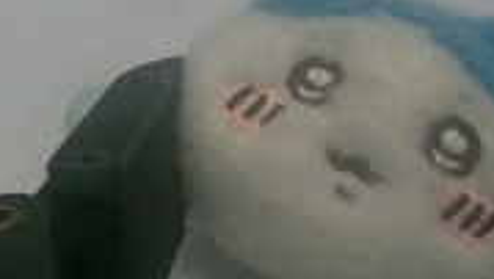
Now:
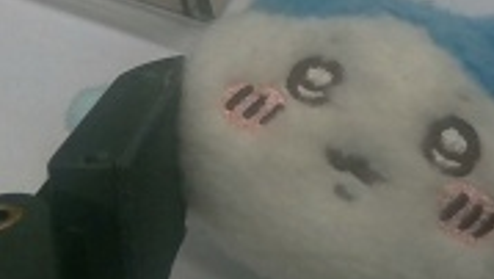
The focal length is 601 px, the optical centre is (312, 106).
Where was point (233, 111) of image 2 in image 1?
moved
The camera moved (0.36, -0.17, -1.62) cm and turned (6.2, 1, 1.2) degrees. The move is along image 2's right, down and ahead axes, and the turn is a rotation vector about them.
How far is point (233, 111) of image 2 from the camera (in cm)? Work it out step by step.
Same point in image 1: it moved, so can't triangulate
Depth by eye ≈ 7.5 cm
